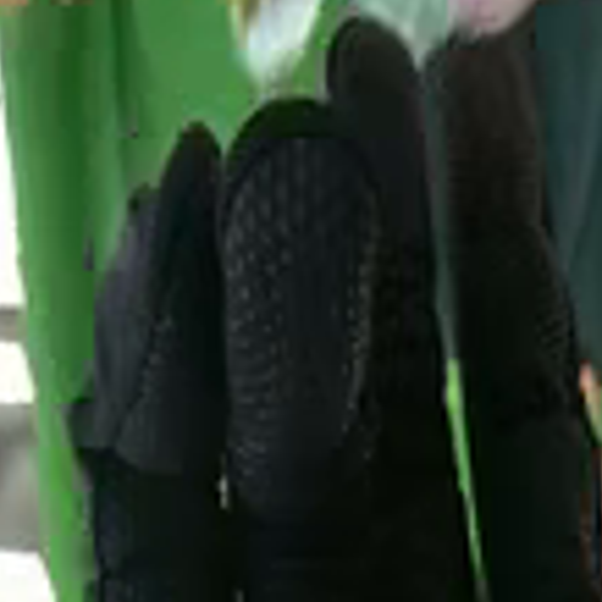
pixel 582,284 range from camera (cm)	80.9
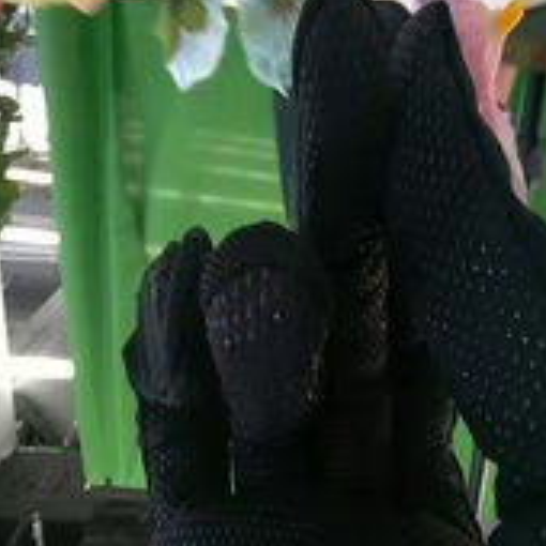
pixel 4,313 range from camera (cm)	300.1
